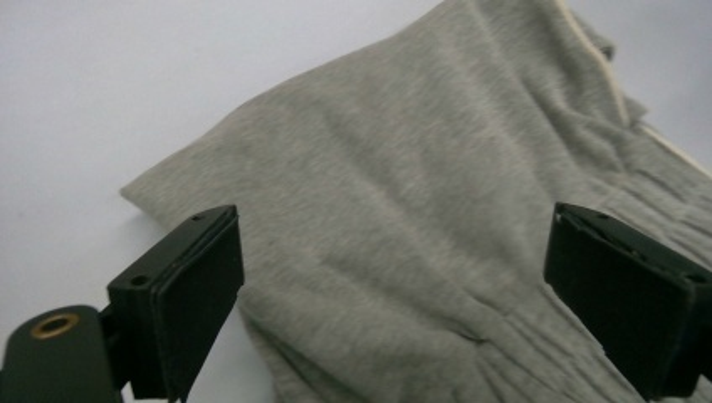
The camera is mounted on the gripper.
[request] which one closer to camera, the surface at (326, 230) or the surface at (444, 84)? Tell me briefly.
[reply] Should be the surface at (326, 230).
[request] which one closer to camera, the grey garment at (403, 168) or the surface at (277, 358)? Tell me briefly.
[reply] Should be the surface at (277, 358).
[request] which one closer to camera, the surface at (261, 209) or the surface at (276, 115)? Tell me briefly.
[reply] Should be the surface at (261, 209).
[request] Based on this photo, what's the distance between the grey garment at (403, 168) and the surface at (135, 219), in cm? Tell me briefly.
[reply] Just about 11.8 centimetres.
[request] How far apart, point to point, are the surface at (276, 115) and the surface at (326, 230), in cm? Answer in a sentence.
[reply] That's roughly 6.6 centimetres.
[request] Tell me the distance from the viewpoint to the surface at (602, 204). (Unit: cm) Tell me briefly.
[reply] Roughly 14.8 centimetres from the viewpoint.
